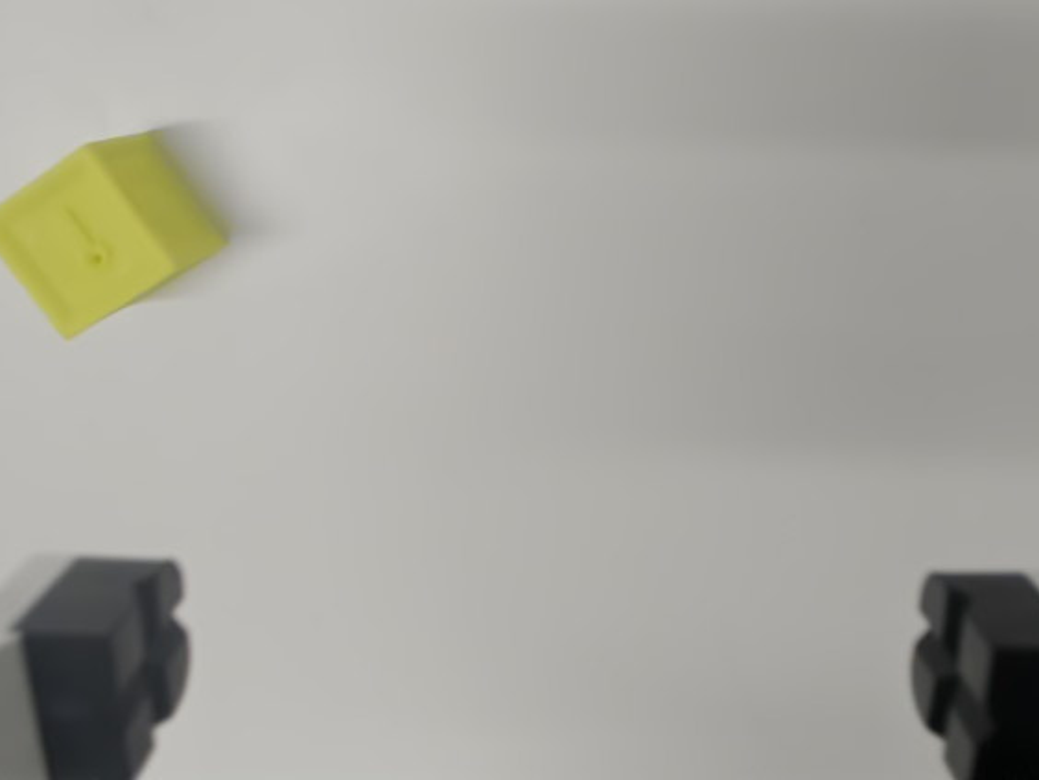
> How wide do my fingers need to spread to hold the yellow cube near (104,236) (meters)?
0.055m
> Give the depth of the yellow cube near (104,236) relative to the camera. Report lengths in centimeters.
34.6cm
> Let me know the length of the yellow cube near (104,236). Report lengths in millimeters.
77mm
